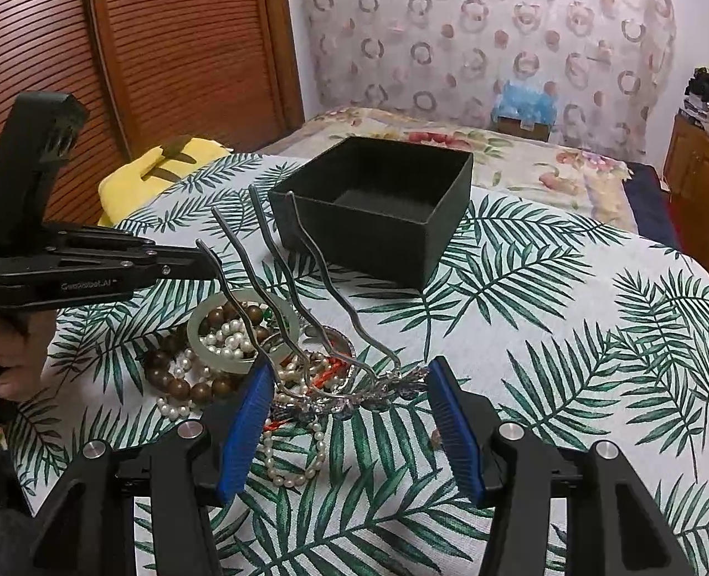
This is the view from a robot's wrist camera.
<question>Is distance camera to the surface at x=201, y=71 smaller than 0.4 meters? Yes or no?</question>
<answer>no</answer>
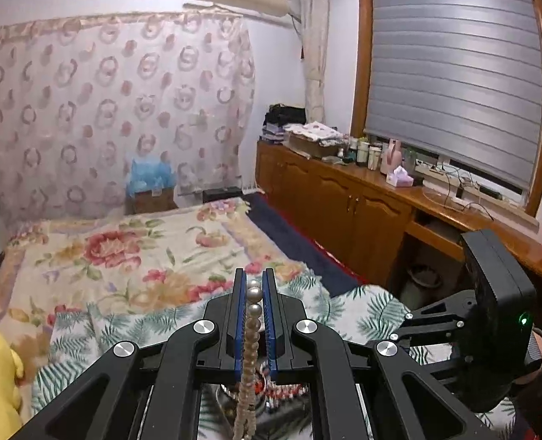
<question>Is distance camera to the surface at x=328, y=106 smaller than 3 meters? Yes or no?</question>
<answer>yes</answer>
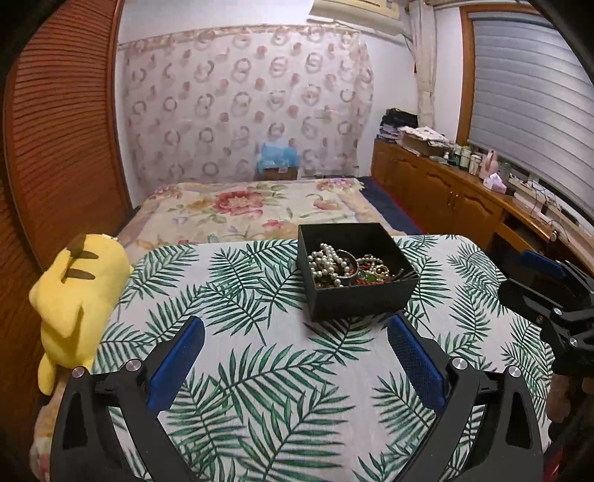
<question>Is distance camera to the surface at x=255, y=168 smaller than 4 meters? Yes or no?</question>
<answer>yes</answer>
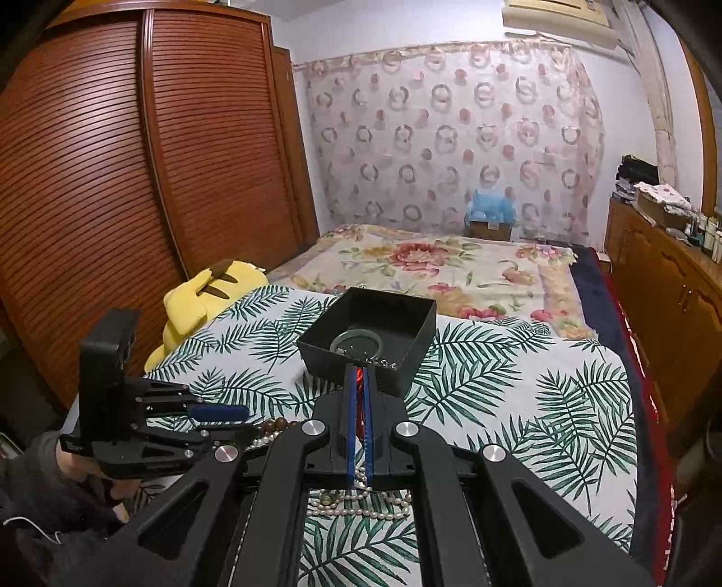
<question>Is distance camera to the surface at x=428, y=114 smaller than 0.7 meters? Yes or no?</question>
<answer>no</answer>
